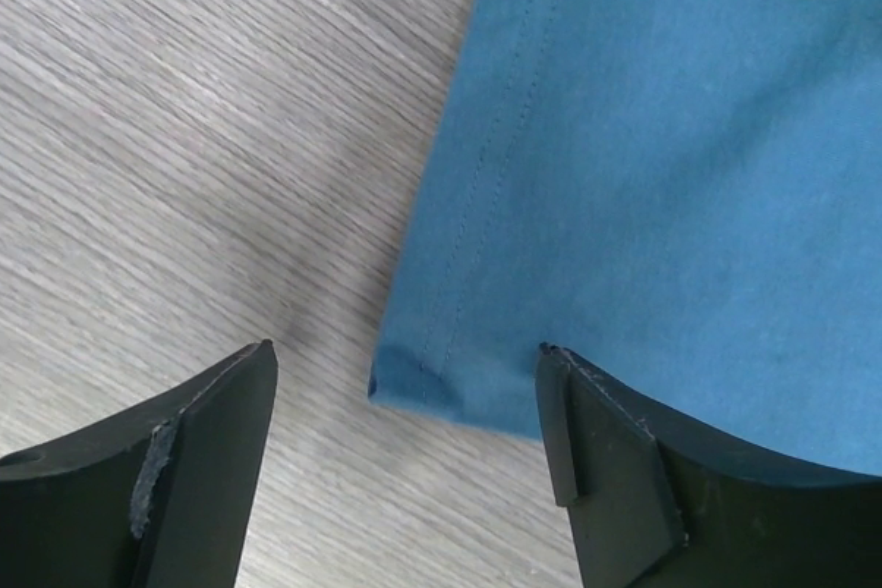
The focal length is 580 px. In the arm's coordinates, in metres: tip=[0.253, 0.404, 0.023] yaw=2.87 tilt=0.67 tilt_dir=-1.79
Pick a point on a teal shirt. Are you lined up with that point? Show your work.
Teal shirt: at (430, 381)
Going straight down, the gripper lands at: (407, 354)
Gap right in the image: about 0.006 m
Gap up in the image: about -0.008 m
Image right, in the arm's axes = (cos(yaw), sin(yaw)) = (cos(2.87), sin(2.87)) = (-0.963, 0.268)
Image up, in the arm's axes = (-sin(yaw), cos(yaw)) = (-0.268, -0.963)
Move = gap right * image right + gap up * image up = 0.006 * (-0.963, 0.268) + (-0.008) * (-0.268, -0.963) = (-0.004, 0.009) m
Goal = tip + move = (0.253, 0.404) + (-0.004, 0.009) = (0.249, 0.413) m
Distance to move = sqrt((-0.004)^2 + 0.009^2) = 0.010 m
Lined up (within 0.02 m)? 0.010 < 0.02, so yes
